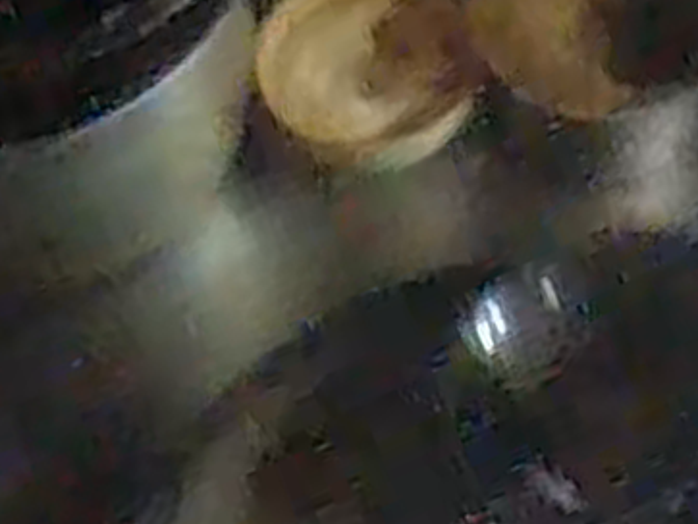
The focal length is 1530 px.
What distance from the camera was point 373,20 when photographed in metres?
0.757

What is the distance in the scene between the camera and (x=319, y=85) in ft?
2.462

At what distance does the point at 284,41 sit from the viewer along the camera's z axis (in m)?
0.752

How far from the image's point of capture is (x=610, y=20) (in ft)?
2.457

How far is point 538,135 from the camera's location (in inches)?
29.75

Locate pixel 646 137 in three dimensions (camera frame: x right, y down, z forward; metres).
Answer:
(0.147, -0.061, 0.745)

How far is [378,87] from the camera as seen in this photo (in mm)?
752

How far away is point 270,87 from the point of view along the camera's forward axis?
0.748m

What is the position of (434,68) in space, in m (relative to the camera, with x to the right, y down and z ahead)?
(0.042, -0.096, 0.755)

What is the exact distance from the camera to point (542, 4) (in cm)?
75.4

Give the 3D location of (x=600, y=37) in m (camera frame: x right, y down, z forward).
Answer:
(0.125, -0.111, 0.749)

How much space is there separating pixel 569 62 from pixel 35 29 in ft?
0.848

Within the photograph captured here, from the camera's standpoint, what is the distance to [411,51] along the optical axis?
756mm
